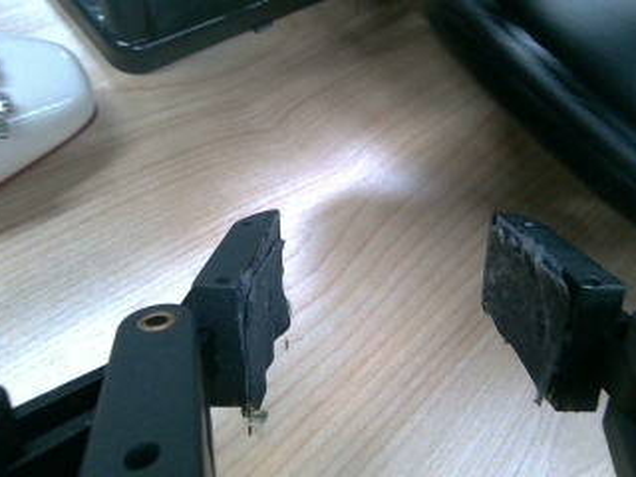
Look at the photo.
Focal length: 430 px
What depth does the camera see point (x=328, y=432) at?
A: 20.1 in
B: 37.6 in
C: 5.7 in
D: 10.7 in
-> C
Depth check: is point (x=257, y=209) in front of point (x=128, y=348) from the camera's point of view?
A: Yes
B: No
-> B
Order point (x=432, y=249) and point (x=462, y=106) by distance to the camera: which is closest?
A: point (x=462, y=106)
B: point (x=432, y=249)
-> B
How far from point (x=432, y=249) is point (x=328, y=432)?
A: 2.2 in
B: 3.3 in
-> B
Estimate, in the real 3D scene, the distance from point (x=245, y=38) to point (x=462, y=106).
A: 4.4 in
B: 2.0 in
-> A
